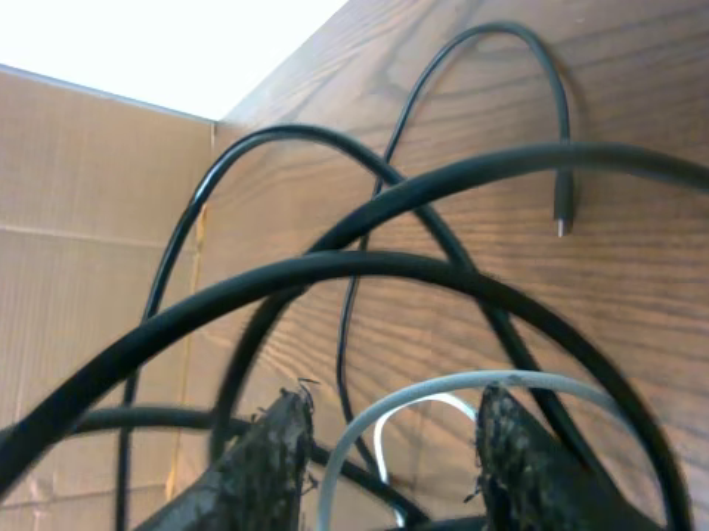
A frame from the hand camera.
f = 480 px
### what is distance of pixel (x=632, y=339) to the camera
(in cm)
17.8 centimeters

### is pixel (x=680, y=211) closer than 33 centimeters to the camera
yes

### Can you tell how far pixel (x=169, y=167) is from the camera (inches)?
30.8 inches

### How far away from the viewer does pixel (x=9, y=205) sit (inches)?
26.9 inches

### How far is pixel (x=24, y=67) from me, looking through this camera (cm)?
69.5 centimeters

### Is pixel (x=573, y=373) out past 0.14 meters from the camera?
yes

